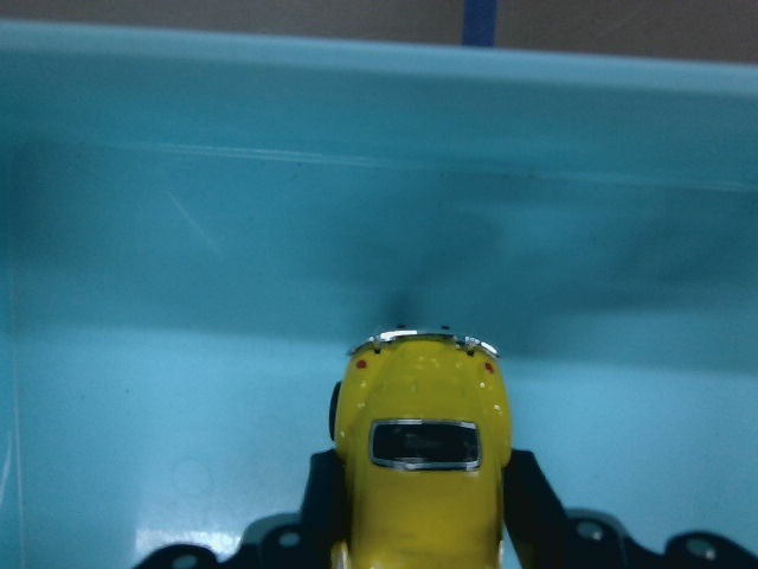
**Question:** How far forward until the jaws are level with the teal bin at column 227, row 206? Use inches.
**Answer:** 1.2

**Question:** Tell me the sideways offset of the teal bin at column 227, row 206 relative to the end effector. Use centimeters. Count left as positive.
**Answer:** +6.3

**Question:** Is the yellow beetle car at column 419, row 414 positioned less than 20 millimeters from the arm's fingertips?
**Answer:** No

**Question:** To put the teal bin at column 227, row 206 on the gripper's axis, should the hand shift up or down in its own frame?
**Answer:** up

